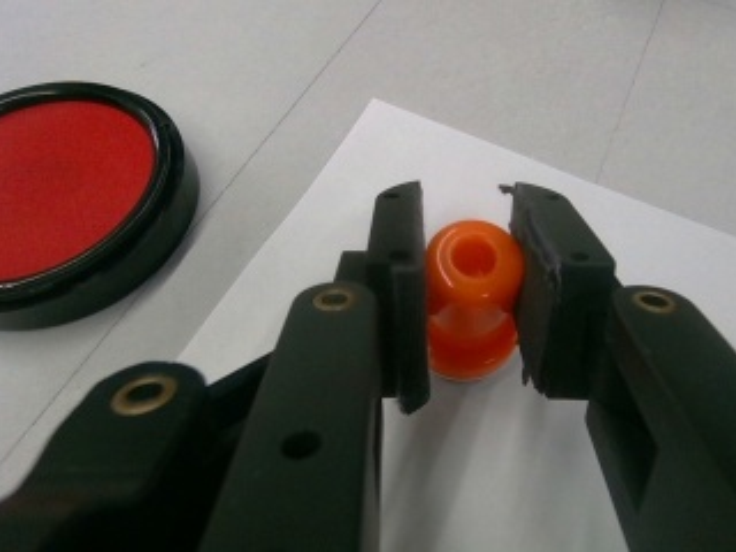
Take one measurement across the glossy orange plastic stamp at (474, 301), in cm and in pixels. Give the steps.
True size ≈ 3.3 cm
Edge pixels: (474, 221), (474, 378)
Apparent size = 378 - 221 = 157 px
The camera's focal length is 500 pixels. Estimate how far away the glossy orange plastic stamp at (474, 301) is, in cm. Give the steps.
Distance from the camera = focal length · true size / apparent size = 500 · 3.3 / 157 = 10.5 cm
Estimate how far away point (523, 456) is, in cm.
10.4
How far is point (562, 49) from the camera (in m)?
0.166
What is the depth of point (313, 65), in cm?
15.9
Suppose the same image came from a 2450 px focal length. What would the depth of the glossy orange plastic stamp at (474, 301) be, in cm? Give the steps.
Distance from the camera = focal length · true size / apparent size = 2450 · 3.3 / 157 = 51.5 cm
